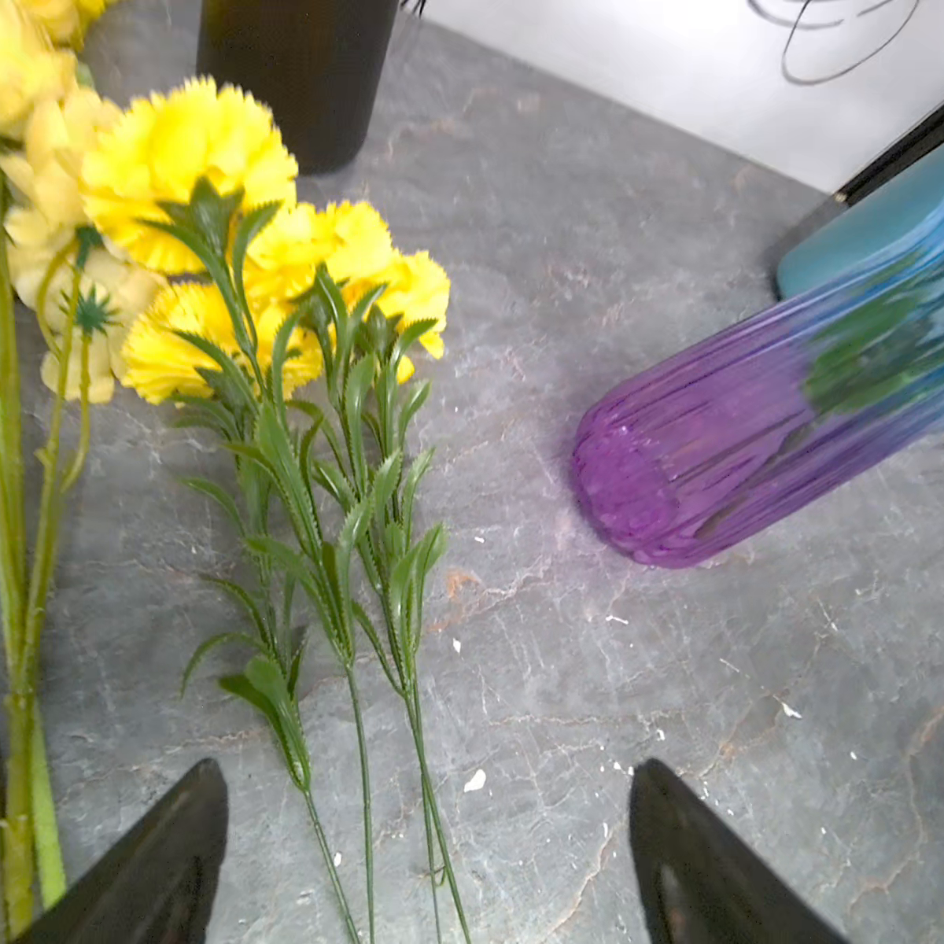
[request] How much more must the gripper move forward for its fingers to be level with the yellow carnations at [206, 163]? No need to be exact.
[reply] 13cm.
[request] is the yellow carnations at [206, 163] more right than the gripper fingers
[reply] No.
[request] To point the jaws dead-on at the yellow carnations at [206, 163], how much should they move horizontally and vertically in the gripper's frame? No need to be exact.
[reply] Left 7cm and up 10cm.
